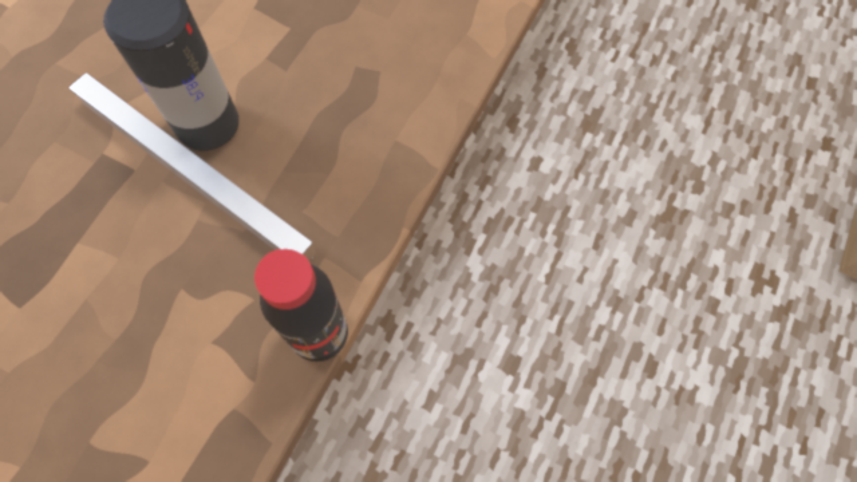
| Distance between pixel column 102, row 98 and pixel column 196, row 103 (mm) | 106 mm |
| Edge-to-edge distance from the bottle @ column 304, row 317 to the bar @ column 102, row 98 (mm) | 29 mm |
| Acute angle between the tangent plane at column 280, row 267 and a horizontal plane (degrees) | 0 degrees |
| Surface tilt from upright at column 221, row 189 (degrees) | 90 degrees |
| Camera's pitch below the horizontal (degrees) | 69 degrees |
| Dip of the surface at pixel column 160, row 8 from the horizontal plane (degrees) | 0 degrees |
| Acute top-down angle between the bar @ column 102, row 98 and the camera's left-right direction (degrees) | 37 degrees |
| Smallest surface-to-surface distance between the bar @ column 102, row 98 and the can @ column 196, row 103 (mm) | 5 mm |
